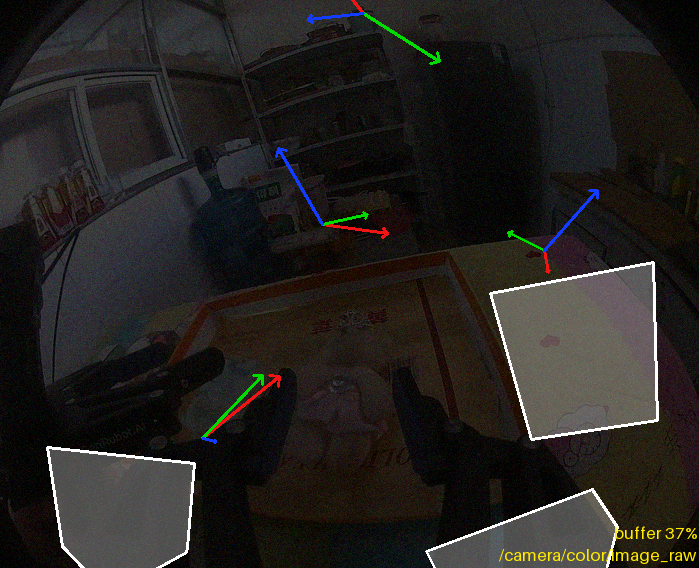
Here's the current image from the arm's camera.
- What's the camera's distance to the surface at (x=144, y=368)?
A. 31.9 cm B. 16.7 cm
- B
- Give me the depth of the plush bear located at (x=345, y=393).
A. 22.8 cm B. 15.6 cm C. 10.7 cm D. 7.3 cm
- B
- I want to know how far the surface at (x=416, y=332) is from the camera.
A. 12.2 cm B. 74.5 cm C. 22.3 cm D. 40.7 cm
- C
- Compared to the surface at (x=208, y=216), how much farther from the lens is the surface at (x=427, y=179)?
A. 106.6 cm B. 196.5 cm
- A
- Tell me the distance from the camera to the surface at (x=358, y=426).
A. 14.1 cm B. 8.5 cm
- A
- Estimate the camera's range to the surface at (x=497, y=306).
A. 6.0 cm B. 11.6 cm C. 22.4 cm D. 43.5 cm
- C
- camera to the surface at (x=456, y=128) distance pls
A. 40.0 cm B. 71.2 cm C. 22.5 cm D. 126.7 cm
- D
